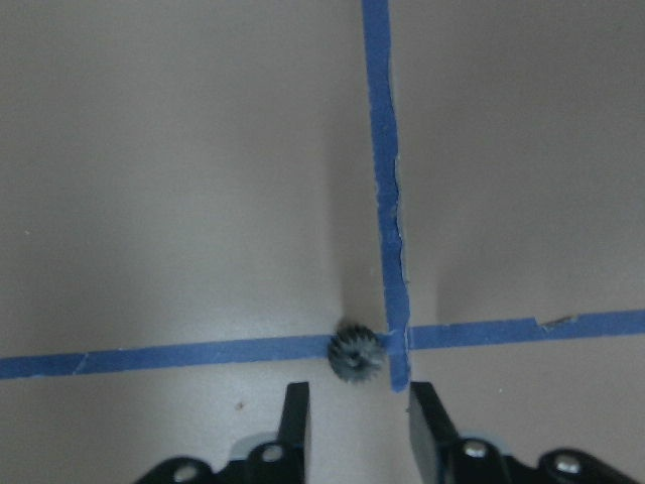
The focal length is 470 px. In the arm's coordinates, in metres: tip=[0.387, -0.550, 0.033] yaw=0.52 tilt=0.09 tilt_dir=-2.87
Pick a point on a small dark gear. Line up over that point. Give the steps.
Small dark gear: at (355, 350)
Where the gripper would land: (361, 378)
Error right in the picture: about -0.002 m
Error up in the picture: about 0.013 m
Picture right, in the arm's axes = (cos(yaw), sin(yaw)) = (cos(0.52), sin(0.52)) = (0.868, 0.497)
Picture up, in the arm's axes = (-sin(yaw), cos(yaw)) = (-0.497, 0.868)
Move = error right * picture right + error up * picture up = -0.002 * (0.868, 0.497) + 0.013 * (-0.497, 0.868) = (-0.008, 0.010) m
New position = tip + move = (0.387, -0.550) + (-0.008, 0.010) = (0.379, -0.540) m
Length of the move = sqrt((-0.008)^2 + 0.010^2) = 0.013 m
Already lined up (within 0.02 m)? 0.013 < 0.02, so yes
